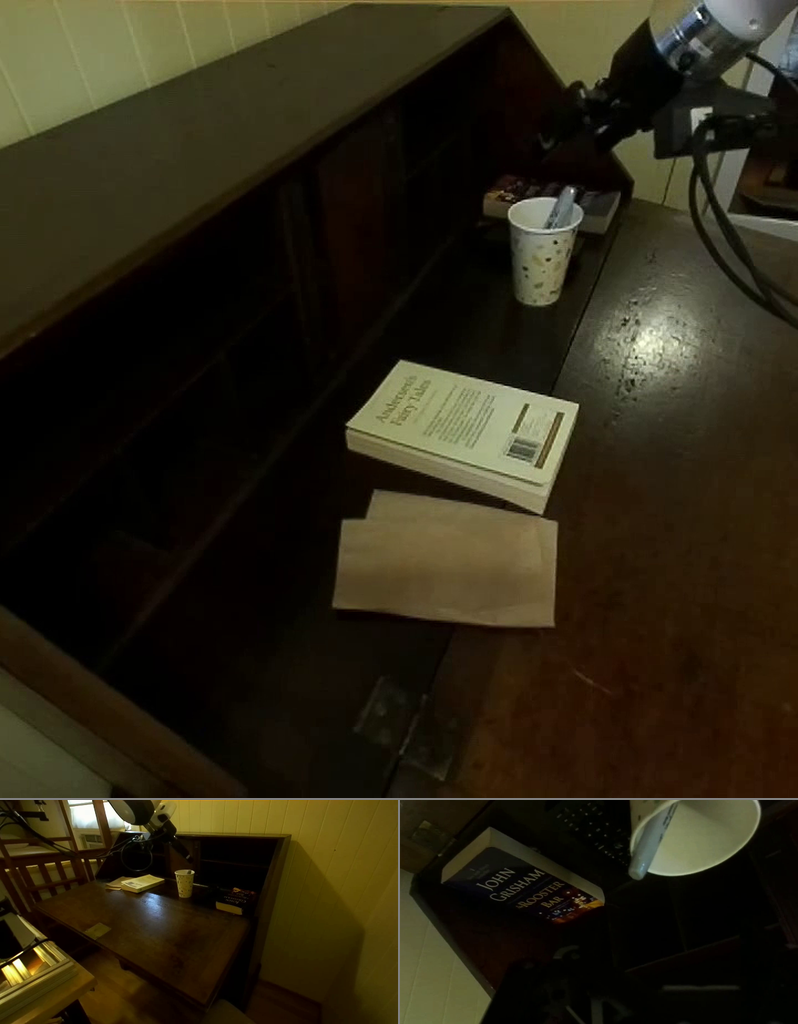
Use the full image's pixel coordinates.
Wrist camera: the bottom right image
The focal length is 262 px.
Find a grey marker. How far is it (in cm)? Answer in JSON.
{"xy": [653, 842], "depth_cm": 18.0}
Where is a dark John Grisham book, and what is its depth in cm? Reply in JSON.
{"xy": [514, 888], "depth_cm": 34.7}
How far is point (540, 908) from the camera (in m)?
0.398
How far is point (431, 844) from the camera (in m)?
0.305
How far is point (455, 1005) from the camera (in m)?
0.693
